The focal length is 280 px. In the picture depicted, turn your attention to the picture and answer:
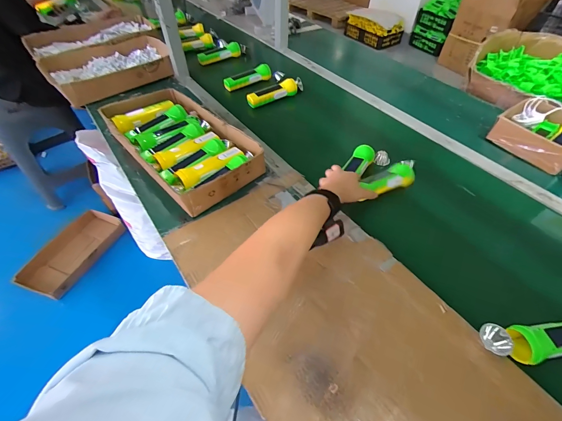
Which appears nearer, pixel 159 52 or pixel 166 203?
pixel 166 203

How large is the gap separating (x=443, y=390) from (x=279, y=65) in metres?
1.18

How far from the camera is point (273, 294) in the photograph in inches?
12.09

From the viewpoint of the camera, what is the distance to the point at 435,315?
0.46 m

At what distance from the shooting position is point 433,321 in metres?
0.45

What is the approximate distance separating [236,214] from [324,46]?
1109 millimetres

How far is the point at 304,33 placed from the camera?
1250mm

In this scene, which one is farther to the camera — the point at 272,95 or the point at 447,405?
the point at 272,95

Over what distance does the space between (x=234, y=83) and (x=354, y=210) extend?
1.994ft

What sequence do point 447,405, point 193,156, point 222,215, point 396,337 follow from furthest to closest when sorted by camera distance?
1. point 193,156
2. point 222,215
3. point 396,337
4. point 447,405

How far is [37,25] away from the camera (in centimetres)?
104.4

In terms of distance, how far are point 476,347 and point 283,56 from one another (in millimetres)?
1124

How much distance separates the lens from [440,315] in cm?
45.9

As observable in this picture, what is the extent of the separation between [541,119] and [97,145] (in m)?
1.37

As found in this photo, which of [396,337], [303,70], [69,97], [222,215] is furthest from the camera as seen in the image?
[303,70]

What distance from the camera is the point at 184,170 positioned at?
60.6 cm

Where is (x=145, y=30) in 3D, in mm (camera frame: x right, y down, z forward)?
(-537, -714, 1109)

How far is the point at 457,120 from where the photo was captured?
810 millimetres

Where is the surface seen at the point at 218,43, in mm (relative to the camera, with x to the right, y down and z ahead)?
(-260, -696, 1154)

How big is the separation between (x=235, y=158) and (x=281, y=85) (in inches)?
15.62

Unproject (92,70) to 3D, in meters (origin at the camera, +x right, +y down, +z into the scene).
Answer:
(-0.647, -0.483, 0.974)

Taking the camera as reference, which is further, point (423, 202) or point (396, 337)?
point (423, 202)

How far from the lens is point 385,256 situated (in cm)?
52.4
